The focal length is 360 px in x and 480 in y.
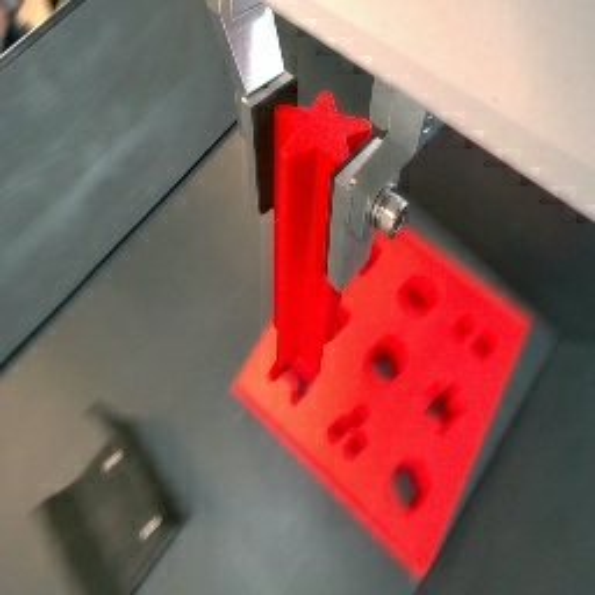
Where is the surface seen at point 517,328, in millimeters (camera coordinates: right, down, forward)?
(244, 26, 387)

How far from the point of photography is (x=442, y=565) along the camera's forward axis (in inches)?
14.18

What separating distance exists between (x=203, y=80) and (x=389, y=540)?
51.8 cm

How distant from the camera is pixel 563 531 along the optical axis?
314 millimetres

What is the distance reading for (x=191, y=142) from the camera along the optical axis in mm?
550

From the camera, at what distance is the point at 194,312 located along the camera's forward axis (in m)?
0.481

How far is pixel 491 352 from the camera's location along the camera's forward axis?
0.384 meters

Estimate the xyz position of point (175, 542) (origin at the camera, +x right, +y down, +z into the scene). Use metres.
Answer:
(-0.127, 0.203, 0.396)

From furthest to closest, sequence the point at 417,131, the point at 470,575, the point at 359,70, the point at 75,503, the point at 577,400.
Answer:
the point at 359,70, the point at 75,503, the point at 577,400, the point at 470,575, the point at 417,131

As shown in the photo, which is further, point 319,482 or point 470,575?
point 319,482

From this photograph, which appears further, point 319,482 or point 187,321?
point 187,321

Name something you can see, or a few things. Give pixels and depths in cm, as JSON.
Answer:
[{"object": "fixture", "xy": [110, 517], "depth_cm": 40.4}, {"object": "board", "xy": [442, 407], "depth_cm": 39.1}]

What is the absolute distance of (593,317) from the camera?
0.389 m

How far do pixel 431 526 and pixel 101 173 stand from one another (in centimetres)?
51.6

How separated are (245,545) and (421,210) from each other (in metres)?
0.384

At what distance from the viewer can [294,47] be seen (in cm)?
52.8

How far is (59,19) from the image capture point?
1.520 feet

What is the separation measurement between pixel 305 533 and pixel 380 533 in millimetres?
88
